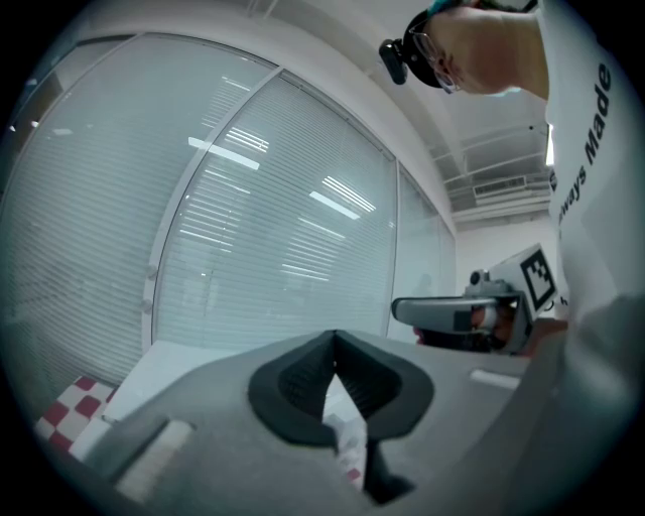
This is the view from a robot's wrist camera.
- Determine the additional camera distance of the spot at (391, 325) over the spot at (272, 270). In metres, please. Return JSON.
- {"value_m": 0.423}
- The spot at (447, 203) is further than the spot at (297, 256) by how much, in metres? Return JSON.
- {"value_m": 1.670}
- What is the distance between the camera and the spot at (253, 320), in metres? Return JSON.
- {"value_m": 0.455}
- How far from the camera would you say the spot at (230, 241) is, in metres? Return JSON.
- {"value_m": 0.432}
